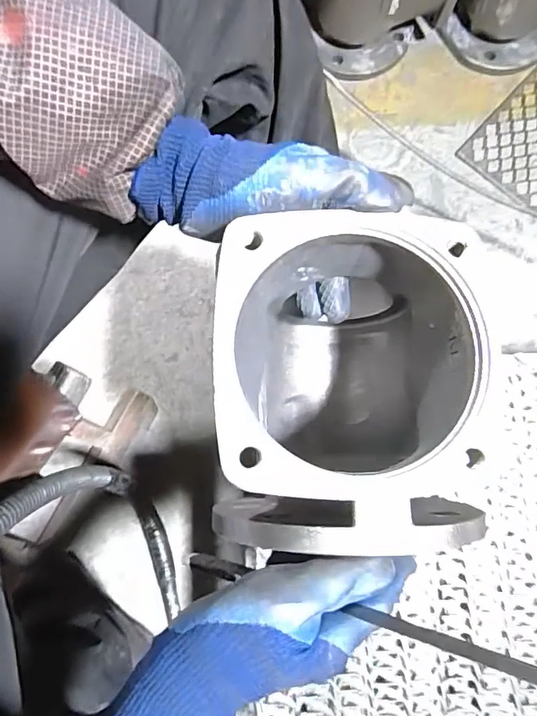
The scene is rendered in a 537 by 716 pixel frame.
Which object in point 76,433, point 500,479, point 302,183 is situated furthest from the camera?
point 76,433

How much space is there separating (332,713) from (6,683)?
0.833 feet

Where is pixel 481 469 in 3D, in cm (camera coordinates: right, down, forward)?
(19.0, 9.9, 41.4)

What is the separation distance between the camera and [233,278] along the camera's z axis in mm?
250

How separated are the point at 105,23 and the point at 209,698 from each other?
12.48 inches

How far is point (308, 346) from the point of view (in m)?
0.40

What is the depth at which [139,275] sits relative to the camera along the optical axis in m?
0.67

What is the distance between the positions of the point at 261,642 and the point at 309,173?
23.2 centimetres

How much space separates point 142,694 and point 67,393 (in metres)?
0.26

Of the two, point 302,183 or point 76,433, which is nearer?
point 302,183

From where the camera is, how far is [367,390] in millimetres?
388

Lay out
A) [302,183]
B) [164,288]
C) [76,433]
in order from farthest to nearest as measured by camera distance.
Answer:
[164,288] > [76,433] > [302,183]

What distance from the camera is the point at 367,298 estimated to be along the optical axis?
0.37 m

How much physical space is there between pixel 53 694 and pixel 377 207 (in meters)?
0.41

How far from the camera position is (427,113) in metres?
0.70

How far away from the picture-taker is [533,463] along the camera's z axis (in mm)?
417

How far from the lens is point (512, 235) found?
0.65 meters

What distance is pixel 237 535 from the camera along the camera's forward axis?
0.27 metres

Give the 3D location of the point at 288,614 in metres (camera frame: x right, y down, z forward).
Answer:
(0.009, 0.120, 0.219)

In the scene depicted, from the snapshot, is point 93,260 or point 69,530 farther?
point 69,530

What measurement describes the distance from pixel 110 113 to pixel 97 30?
0.04 meters

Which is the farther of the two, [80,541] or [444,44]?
[444,44]

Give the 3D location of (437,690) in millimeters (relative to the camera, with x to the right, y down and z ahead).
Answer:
(139, 272, 382)
